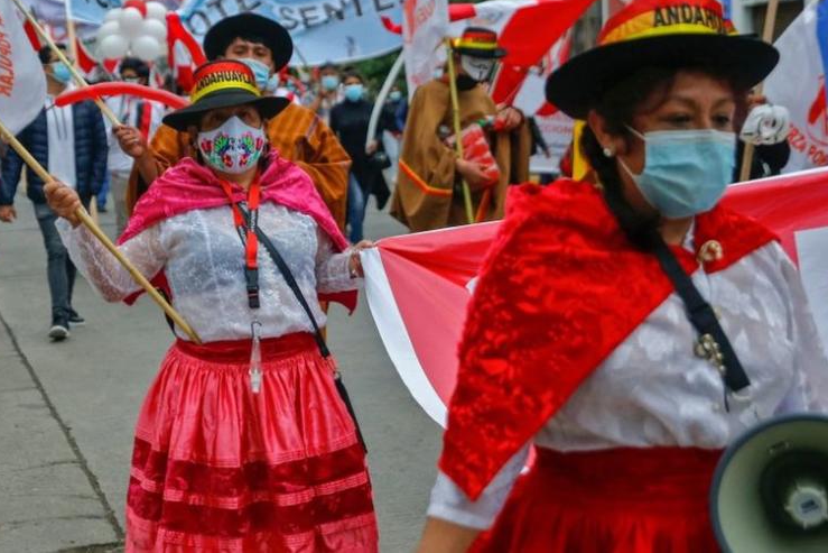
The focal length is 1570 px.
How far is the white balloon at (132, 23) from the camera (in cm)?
1261.7
